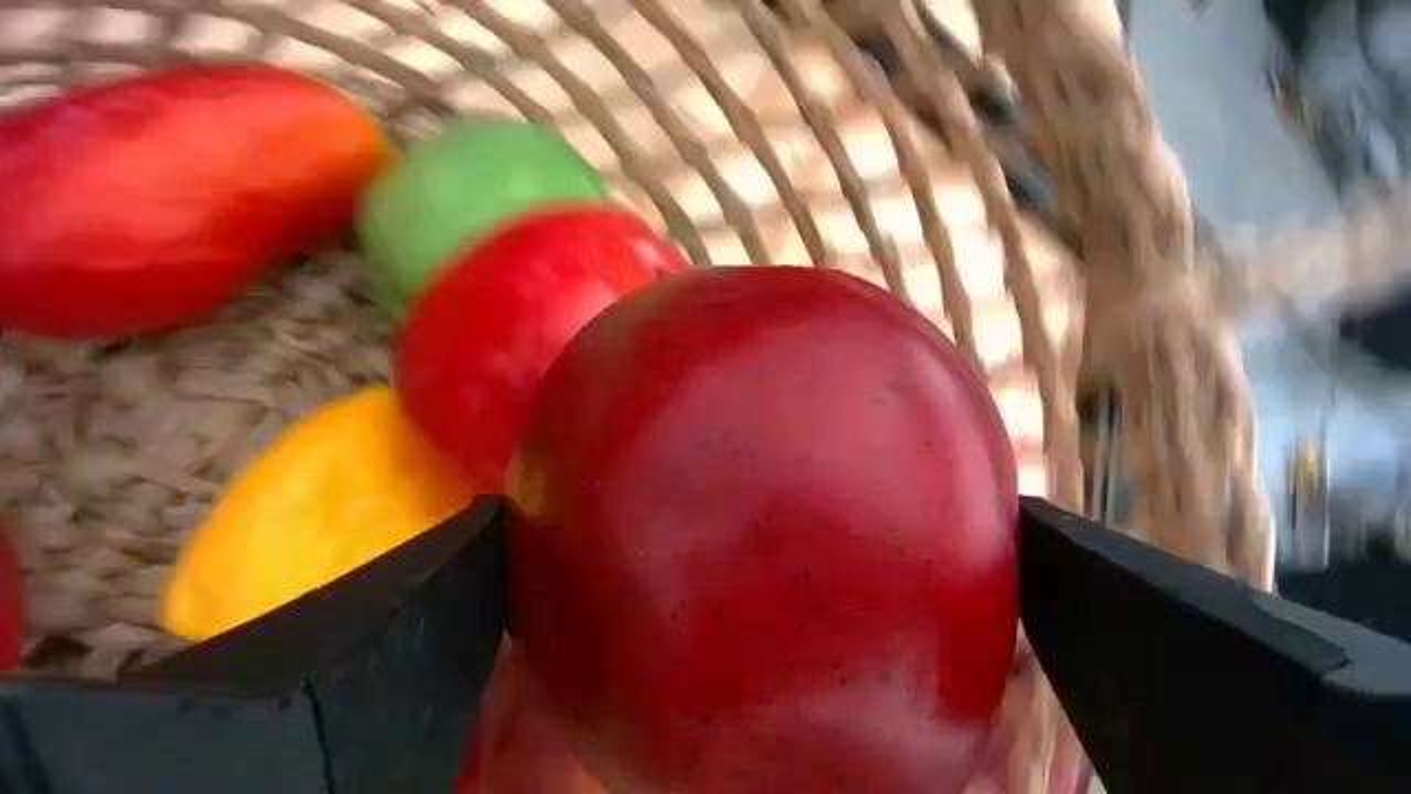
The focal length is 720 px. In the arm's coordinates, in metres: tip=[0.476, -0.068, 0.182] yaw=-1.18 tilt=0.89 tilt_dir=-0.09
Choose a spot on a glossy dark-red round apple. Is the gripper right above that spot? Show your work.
Glossy dark-red round apple: pixel (763, 530)
Going straight down, the gripper lands at: (768, 522)
Error right in the picture ≈ -0.016 m
Error up in the picture ≈ -0.007 m
Picture right, in the arm's axes = (cos(yaw), sin(yaw)) = (cos(-1.18), sin(-1.18)) = (0.381, -0.925)
Picture up, in the arm's axes = (-sin(yaw), cos(yaw)) = (0.925, 0.381)
Move = error right × picture right + error up × picture up = -0.016 × (0.381, -0.925) + (-0.007) × (0.925, 0.381) = (-0.013, 0.012) m
Goal = tip + move = (0.476, -0.068) + (-0.013, 0.012) = (0.463, -0.056) m
Distance to move = √((-0.013)² + 0.012²) = 0.018 m
Lined up (within 0.02 m)? 0.018 < 0.02, so yes
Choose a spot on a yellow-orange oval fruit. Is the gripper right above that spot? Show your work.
Yellow-orange oval fruit: pixel (309, 512)
Going straight down, the gripper lands at: (768, 522)
Error right in the picture ≈ -0.060 m
Error up in the picture ≈ 0.016 m
Picture right, in the arm's axes = (cos(yaw), sin(yaw)) = (cos(-1.18), sin(-1.18)) = (0.381, -0.925)
Picture up, in the arm's axes = (-sin(yaw), cos(yaw)) = (0.925, 0.381)
Move = error right × picture right + error up × picture up = -0.060 × (0.381, -0.925) + 0.016 × (0.925, 0.381) = (-0.008, 0.062) m
Goal = tip + move = (0.476, -0.068) + (-0.008, 0.062) = (0.468, -0.006) m
Distance to move = √((-0.008)² + 0.062²) = 0.063 m
Lined up (within 0.02 m)? 0.063 ≥ 0.02, so no
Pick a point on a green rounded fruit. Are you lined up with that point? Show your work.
Green rounded fruit: pixel (468, 188)
Going straight down, the gripper lands at: (768, 522)
Error right in the picture ≈ -0.039 m
Error up in the picture ≈ 0.111 m
Picture right, in the arm's axes = (cos(yaw), sin(yaw)) = (cos(-1.18), sin(-1.18)) = (0.381, -0.925)
Picture up, in the arm's axes = (-sin(yaw), cos(yaw)) = (0.925, 0.381)
Move = error right × picture right + error up × picture up = -0.039 × (0.381, -0.925) + 0.111 × (0.925, 0.381) = (0.088, 0.078) m
Goal = tip + move = (0.476, -0.068) + (0.088, 0.078) = (0.564, 0.010) m
Distance to move = √(0.088² + 0.078²) = 0.118 m
Lined up (within 0.02 m)? 0.118 ≥ 0.02, so no
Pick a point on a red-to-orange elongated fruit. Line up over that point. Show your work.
Red-to-orange elongated fruit: pixel (164, 188)
Going straight down, the gripper lands at: (768, 522)
Error right in the picture ≈ -0.109 m
Error up in the picture ≈ 0.095 m
Picture right, in the arm's axes = (cos(yaw), sin(yaw)) = (cos(-1.18), sin(-1.18)) = (0.381, -0.925)
Picture up, in the arm's axes = (-sin(yaw), cos(yaw)) = (0.925, 0.381)
Move = error right × picture right + error up × picture up = -0.109 × (0.381, -0.925) + 0.095 × (0.925, 0.381) = (0.046, 0.137) m
Goal = tip + move = (0.476, -0.068) + (0.046, 0.137) = (0.522, 0.069) m
Distance to move = √(0.046² + 0.137²) = 0.145 m
Lined up before moving (within 0.02 m)? 0.145 ≥ 0.02, so no
